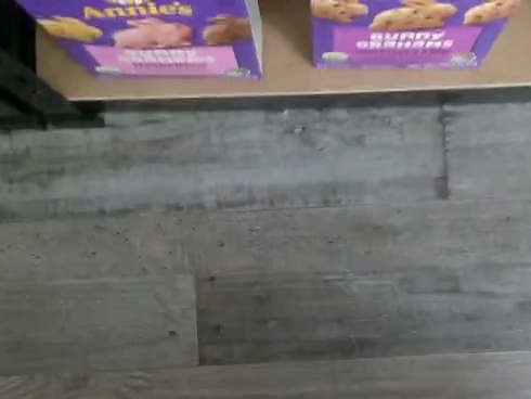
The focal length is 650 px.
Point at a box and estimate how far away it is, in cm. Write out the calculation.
Pixel: (358, 33)
Endpoints: (313, 34), (499, 34)
Size in the image = 499 − 313 = 186 px
Real size ≈ 13.5 cm
Depth = focal length × real size ÷ size in the image = 650 × 13.5 ÷ 186 = 47.2 cm
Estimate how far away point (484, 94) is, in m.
0.61
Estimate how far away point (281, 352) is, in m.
0.60
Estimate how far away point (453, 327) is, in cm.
60.1
